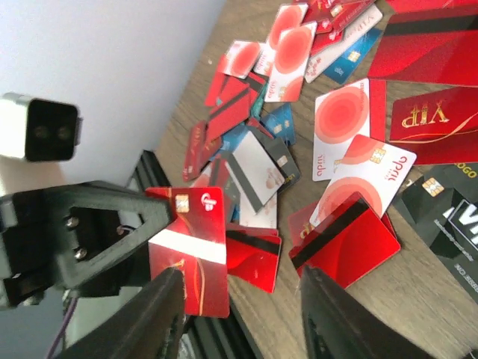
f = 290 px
The black VIP card at (438, 205) lies, in relation to the white card at (342, 110), on the right side of it in the image.
To avoid the gold-printed red card at (435, 123), the gripper should sidestep left.
The vertical direction in the picture that takes the black VIP card at (438, 205) to the gold-printed red card at (435, 123) is up.
Looking at the image, the white card at (342, 110) is positioned relative to the black VIP card at (438, 205) in this vertical direction: up.
